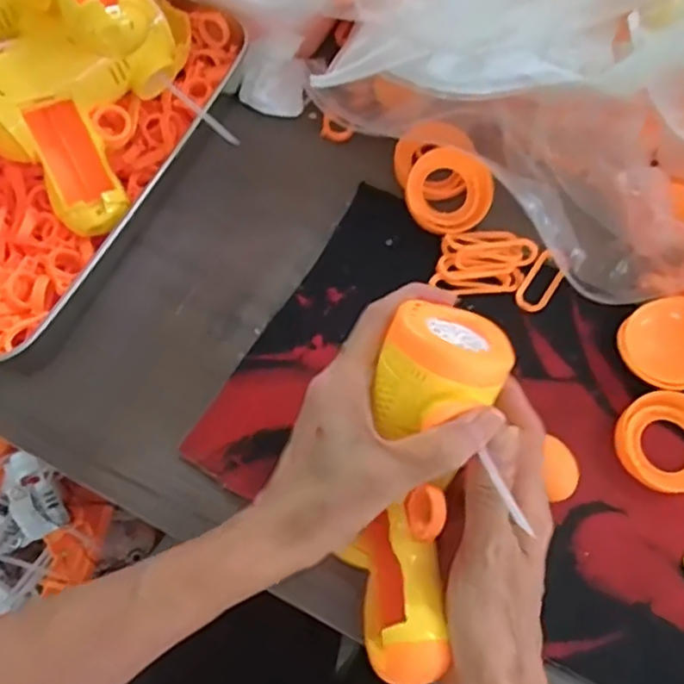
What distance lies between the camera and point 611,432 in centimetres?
40.0

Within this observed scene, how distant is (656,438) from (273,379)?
0.772 feet

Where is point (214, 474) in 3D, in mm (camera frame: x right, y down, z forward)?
(-75, 77, 384)

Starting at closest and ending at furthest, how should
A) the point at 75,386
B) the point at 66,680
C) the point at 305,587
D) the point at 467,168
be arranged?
the point at 66,680 → the point at 305,587 → the point at 75,386 → the point at 467,168

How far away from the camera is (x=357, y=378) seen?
0.300 metres

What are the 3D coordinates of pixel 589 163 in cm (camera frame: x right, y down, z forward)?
(16.5, -11.9, 43.8)

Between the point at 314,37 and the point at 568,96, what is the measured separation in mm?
209

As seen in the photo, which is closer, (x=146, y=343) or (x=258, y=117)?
(x=146, y=343)

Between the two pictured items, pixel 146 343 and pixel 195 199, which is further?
pixel 195 199

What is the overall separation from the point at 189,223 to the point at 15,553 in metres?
0.315

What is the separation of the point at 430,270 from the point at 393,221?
0.152 feet

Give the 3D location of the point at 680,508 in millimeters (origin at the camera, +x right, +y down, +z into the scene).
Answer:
(196, 96, 380)

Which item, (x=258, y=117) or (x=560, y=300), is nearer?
(x=560, y=300)

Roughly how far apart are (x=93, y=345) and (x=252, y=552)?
0.201 m

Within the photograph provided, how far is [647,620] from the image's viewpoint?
35.6 centimetres

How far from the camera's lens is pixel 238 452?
390 mm

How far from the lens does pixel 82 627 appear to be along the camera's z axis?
0.945ft

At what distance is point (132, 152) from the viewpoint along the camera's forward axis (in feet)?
1.488

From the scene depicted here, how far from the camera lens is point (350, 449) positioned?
28.6 centimetres

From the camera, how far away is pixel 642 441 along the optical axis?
1.301 feet

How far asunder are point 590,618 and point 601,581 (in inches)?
0.82

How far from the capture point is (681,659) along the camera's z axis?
0.345 m

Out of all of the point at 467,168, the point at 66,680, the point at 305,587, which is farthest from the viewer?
the point at 467,168
